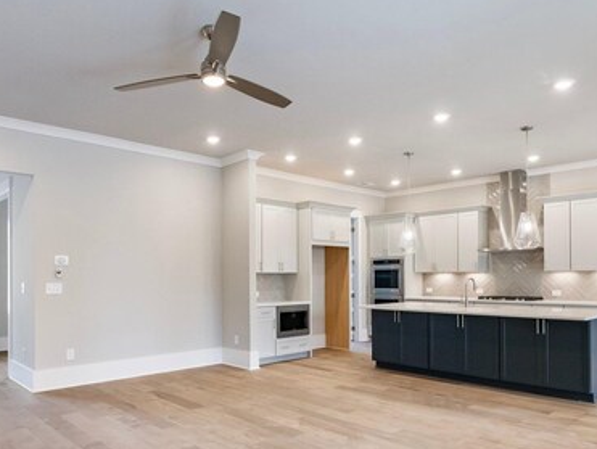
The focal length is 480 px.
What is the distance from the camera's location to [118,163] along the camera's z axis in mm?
6324

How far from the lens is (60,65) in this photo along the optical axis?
4117 millimetres

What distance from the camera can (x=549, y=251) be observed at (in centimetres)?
736

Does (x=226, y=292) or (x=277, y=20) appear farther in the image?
(x=226, y=292)

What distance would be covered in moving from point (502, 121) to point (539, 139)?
3.47 feet

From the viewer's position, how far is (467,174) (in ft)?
27.6

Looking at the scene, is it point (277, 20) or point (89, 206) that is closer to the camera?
point (277, 20)

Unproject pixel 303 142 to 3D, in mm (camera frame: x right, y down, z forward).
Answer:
(63, -1037, 6441)

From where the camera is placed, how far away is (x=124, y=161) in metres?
6.38

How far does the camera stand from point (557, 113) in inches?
209

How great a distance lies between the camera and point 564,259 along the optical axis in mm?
7195

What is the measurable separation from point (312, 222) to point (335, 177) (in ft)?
3.82

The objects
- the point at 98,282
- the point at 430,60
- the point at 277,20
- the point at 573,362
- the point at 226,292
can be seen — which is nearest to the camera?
the point at 277,20

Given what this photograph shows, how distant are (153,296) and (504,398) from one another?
448cm

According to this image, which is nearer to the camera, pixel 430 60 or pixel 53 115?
pixel 430 60

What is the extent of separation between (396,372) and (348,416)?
2.19 metres

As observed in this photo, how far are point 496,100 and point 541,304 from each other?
3179 millimetres

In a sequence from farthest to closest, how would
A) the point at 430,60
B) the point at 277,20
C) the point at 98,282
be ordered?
the point at 98,282 > the point at 430,60 > the point at 277,20

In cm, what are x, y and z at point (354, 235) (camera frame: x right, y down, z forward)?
(111, 25, 956)

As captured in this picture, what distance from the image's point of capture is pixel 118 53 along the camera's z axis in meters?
3.93

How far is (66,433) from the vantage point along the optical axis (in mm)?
3886

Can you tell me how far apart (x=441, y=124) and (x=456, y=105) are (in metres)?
0.64

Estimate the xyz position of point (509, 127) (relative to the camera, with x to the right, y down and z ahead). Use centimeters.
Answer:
(246, -110, 581)
